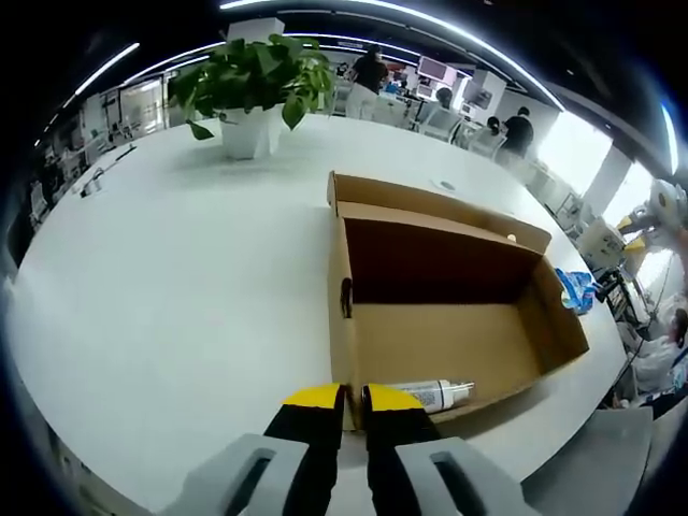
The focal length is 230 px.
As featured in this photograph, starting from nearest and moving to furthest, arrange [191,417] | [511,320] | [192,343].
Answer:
[191,417] → [192,343] → [511,320]

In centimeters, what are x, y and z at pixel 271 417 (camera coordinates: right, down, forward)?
(-6.9, 11.4, 15.4)

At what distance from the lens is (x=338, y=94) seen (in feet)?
6.84

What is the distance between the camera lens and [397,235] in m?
0.20

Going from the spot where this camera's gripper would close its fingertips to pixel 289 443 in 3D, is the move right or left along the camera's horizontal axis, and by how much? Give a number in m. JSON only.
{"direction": "left", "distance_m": 0.018}

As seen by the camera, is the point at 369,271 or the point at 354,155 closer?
the point at 369,271

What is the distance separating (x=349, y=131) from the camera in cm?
64.4

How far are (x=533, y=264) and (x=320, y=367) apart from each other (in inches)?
12.13

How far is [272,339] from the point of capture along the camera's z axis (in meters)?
0.20

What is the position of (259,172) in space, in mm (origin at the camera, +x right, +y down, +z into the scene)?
(-186, -209, 379)

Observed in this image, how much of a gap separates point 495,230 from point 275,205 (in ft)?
1.22

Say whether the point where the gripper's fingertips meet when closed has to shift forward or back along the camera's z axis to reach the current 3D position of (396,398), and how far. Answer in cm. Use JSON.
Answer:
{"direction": "back", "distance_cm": 3.3}

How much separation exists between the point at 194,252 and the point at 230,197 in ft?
0.42

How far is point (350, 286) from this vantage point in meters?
0.14

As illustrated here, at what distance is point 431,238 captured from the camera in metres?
0.21

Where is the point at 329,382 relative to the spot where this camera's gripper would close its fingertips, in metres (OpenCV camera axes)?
(-0.020, 0.039, 0.060)

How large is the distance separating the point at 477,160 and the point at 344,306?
42.10 inches

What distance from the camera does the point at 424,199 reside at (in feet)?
1.10

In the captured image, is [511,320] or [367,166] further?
[367,166]

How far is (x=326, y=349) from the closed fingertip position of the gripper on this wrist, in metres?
0.08

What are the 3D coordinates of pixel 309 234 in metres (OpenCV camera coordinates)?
(-0.061, -0.059, 0.292)

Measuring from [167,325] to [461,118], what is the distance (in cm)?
293.8

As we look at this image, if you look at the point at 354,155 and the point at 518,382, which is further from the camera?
the point at 354,155

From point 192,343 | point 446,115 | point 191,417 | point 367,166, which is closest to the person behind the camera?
point 191,417

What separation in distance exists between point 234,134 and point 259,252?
1.032 feet

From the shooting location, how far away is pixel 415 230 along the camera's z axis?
0.648 ft

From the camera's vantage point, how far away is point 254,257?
0.25 metres
